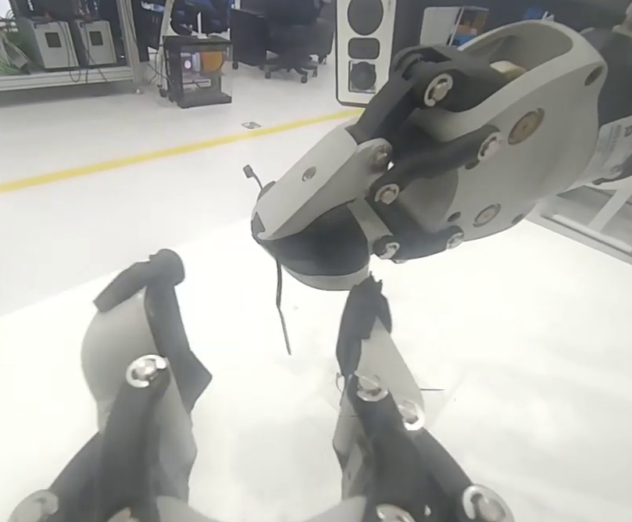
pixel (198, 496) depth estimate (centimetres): 23.4
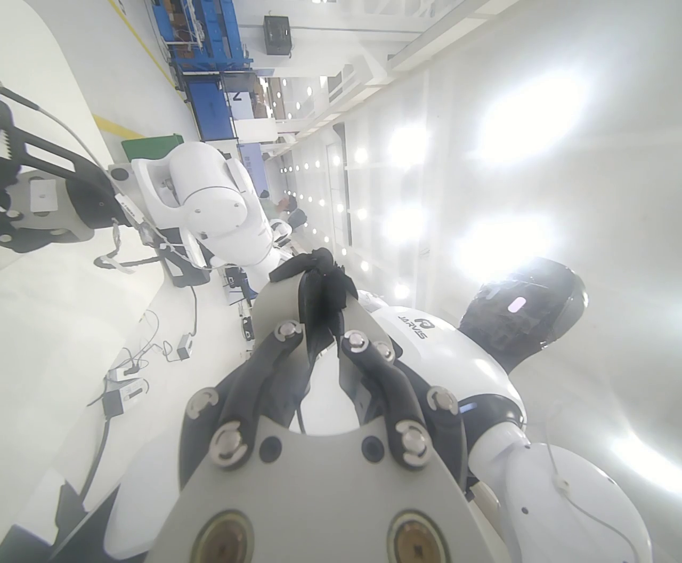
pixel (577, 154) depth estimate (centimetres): 306.0
